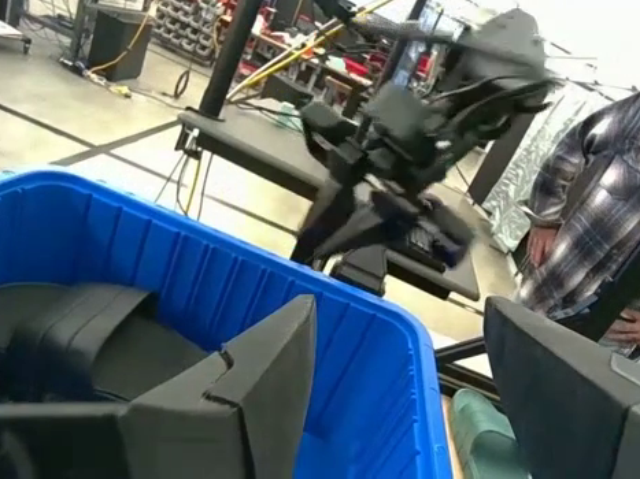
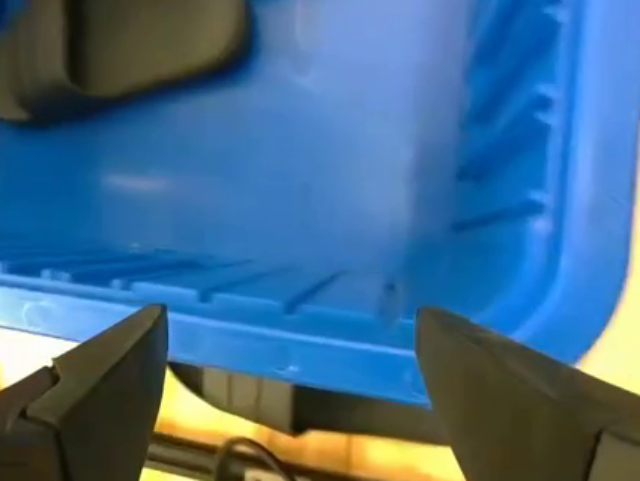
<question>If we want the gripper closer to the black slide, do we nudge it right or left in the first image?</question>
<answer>Left.</answer>
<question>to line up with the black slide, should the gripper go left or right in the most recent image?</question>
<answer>Left.</answer>
